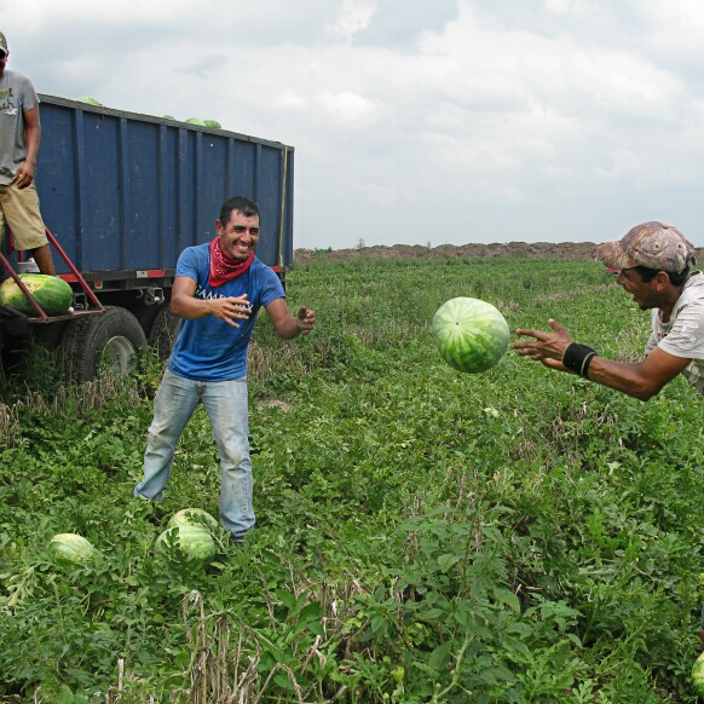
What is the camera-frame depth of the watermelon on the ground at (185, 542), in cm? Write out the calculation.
Opposite edges: (161, 533), (216, 551)
Real span parallel to the image plane ~ 33.0 cm
Span in the image = sqrt((216 - 161)**2 + (551 - 533)**2) = 58 px
Focal length ~ 870 px
Depth = focal length * real span / span in the image = 870 * 33.0 / 58 = 495.0 cm
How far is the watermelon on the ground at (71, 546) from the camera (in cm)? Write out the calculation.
Opposite edges: (50, 543), (93, 553)
Real span parallel to the image plane ~ 24.2 cm
Span in the image = sqrt((93 - 50)**2 + (553 - 543)**2) = 44 px
Depth = focal length * real span / span in the image = 870 * 24.2 / 44 = 478.5 cm
